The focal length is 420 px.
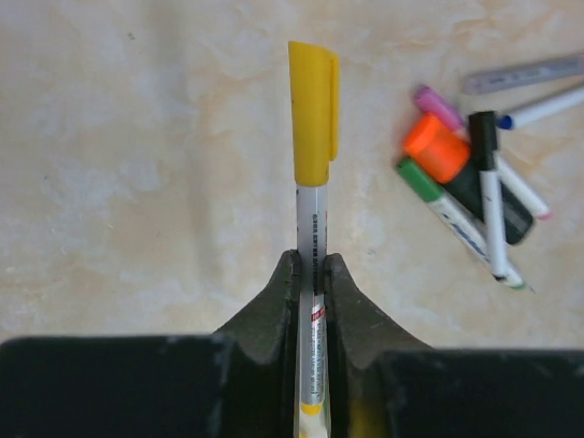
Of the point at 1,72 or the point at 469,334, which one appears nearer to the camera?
the point at 1,72

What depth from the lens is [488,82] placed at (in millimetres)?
236

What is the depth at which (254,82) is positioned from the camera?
216mm

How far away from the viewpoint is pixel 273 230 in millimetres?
234

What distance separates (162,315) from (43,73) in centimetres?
13.1

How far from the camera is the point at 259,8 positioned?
0.210m

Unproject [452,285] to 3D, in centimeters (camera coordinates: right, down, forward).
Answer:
(10.4, 4.3, 26.8)

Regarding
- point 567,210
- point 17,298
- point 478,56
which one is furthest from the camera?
point 567,210

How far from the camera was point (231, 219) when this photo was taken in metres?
0.228

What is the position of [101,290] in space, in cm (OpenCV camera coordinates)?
(-9.7, 3.6, 22.0)

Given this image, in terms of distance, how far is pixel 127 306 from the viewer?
0.225 metres

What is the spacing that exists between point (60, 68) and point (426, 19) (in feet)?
0.624

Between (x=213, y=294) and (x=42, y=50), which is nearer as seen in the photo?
(x=42, y=50)

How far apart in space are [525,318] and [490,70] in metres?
0.171

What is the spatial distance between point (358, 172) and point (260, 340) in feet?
0.571

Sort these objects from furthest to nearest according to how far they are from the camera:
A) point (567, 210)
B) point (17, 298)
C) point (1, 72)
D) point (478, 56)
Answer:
point (567, 210) → point (478, 56) → point (17, 298) → point (1, 72)

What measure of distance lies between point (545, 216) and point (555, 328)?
9.0cm

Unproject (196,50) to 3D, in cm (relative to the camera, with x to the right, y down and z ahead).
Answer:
(-4.7, -8.3, 20.7)

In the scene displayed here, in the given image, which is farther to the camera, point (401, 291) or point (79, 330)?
point (401, 291)

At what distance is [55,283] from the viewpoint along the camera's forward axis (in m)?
0.214

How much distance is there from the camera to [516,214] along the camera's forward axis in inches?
9.99

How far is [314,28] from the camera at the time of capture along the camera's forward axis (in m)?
0.217

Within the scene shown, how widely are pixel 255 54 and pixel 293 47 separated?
0.108 metres
